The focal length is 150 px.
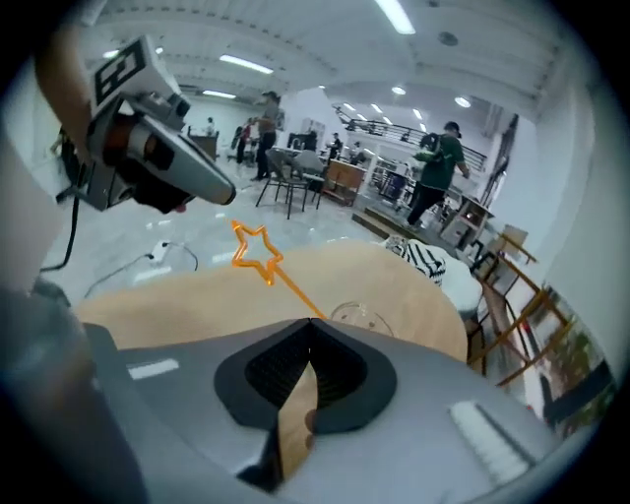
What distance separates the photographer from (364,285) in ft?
1.126

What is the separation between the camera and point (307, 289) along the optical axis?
0.974 feet

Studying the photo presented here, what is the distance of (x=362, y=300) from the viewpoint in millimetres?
302

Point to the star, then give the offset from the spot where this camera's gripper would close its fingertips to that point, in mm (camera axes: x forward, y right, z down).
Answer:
[252,246], offset (969, -441, -39)

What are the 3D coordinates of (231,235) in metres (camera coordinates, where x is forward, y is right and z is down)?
(1.128, -0.653, -0.073)

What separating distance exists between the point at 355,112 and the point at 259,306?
5.511 metres

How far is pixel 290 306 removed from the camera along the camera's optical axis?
0.260 m

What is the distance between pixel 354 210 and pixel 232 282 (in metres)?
2.576

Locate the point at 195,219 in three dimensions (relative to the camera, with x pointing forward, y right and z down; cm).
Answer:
(118.5, -109.9, -24.2)

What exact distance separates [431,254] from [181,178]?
3.973ft

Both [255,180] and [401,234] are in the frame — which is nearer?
[401,234]

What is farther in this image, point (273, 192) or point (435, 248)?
point (273, 192)

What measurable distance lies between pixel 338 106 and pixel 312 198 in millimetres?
3579

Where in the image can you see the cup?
[360,317]

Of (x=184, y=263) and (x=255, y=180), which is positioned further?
(x=255, y=180)

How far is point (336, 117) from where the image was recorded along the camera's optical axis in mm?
3670

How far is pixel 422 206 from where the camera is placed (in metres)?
1.721

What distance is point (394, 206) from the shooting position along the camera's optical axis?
2961mm

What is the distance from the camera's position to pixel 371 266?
420mm
